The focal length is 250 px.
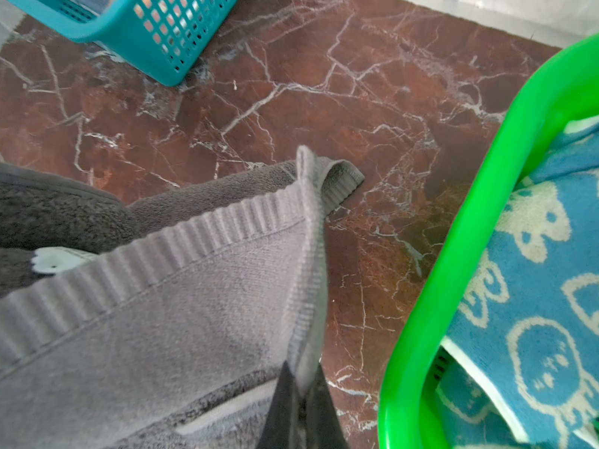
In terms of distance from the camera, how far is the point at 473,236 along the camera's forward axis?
12.5 centimetres

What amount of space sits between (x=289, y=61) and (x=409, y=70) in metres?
0.126

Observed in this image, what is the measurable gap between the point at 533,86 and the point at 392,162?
0.109m

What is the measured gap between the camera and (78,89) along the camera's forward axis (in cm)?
33.6

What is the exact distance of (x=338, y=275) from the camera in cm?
22.5

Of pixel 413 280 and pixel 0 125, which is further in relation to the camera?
pixel 0 125

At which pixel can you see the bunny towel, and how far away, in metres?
[570,253], 0.164 metres

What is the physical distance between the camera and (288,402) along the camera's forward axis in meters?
0.071

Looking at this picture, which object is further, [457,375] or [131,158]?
[131,158]

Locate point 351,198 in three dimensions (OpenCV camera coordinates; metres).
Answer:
(0.049, -0.022, 0.237)

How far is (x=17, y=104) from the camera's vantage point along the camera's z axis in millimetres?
354

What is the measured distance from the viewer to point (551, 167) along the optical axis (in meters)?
0.170

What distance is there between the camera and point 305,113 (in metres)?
0.264

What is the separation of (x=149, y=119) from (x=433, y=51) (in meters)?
0.318

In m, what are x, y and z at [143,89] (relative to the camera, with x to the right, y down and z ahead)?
(-0.193, -0.157, 0.314)

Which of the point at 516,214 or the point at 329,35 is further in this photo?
the point at 329,35

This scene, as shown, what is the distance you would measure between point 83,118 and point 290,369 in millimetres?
404

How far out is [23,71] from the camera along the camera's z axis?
0.365 m
